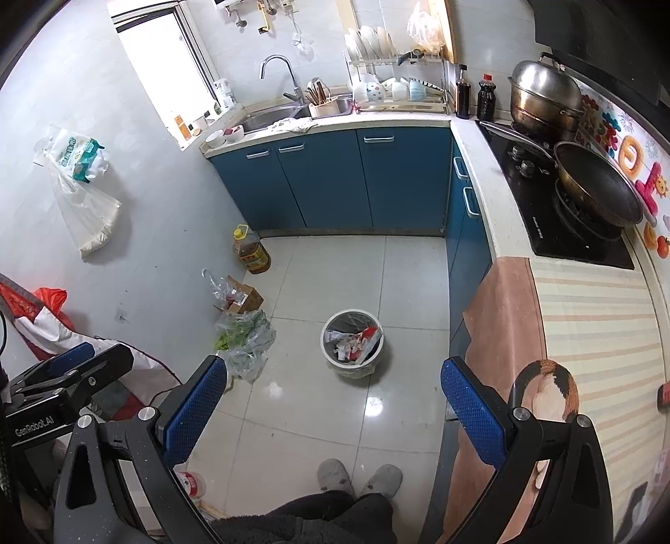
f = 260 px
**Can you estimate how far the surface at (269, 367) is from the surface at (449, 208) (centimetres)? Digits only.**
123.4

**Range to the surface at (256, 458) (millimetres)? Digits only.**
1018

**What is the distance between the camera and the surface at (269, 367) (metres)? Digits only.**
1.275

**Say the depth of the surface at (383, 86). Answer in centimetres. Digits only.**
85.7

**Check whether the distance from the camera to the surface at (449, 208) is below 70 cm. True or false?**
False

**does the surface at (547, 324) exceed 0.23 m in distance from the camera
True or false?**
True

